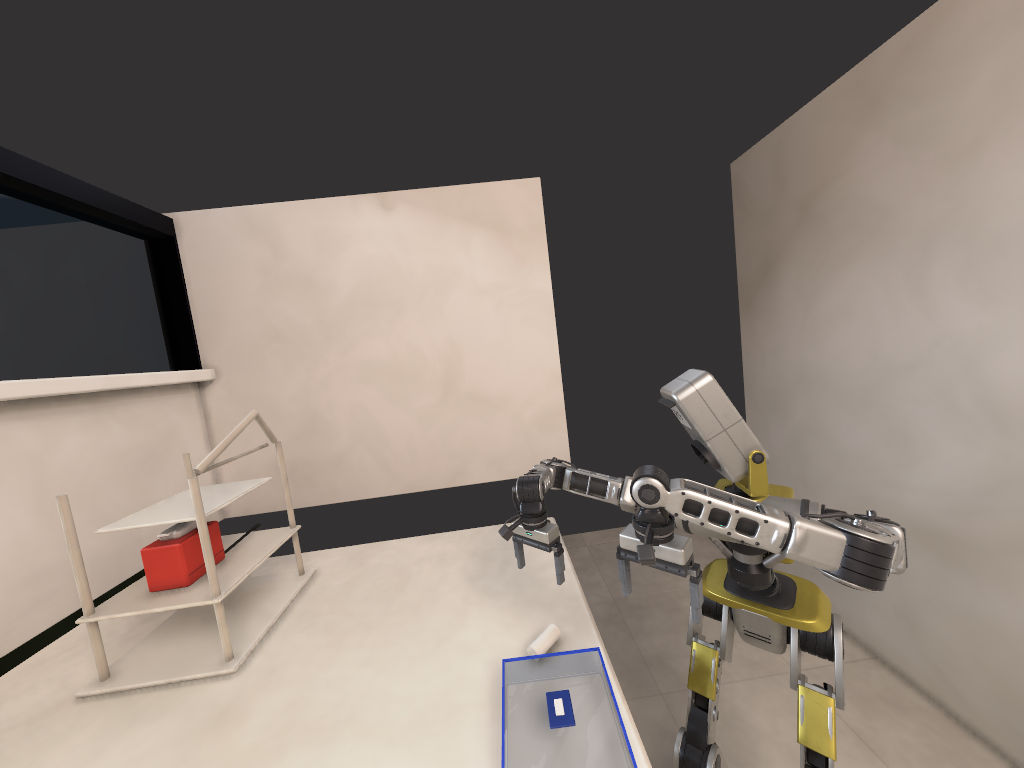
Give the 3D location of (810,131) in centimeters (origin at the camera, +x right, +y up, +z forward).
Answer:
(131.8, 111.5, 161.5)

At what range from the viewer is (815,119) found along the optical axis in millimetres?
1585

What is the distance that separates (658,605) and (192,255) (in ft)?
10.425

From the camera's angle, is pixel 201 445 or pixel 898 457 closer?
pixel 898 457

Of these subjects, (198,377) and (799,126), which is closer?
(799,126)

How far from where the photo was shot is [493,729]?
2.402ft

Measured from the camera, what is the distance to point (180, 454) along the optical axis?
6.001 feet

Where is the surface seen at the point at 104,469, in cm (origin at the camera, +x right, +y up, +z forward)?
(-164.1, -34.4, 147.3)

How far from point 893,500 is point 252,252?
3170 mm

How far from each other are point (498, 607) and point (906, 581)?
1649 mm

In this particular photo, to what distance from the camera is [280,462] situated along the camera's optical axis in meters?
1.314

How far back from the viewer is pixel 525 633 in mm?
969

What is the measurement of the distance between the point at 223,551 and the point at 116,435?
0.891 m

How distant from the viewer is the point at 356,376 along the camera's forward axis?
2.038 metres

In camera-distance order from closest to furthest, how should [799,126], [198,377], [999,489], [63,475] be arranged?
1. [999,489]
2. [63,475]
3. [799,126]
4. [198,377]

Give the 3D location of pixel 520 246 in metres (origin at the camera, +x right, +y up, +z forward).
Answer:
(0.047, 0.764, 2.032)

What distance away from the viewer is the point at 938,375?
1.262 m

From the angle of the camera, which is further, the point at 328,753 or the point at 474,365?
the point at 474,365

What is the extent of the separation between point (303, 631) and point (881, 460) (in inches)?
86.45

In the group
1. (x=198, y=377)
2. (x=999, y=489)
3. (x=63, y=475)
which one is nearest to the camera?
(x=999, y=489)

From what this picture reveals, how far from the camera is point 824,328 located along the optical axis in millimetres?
1665

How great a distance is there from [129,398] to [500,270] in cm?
181.3

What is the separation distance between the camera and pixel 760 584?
2.830ft
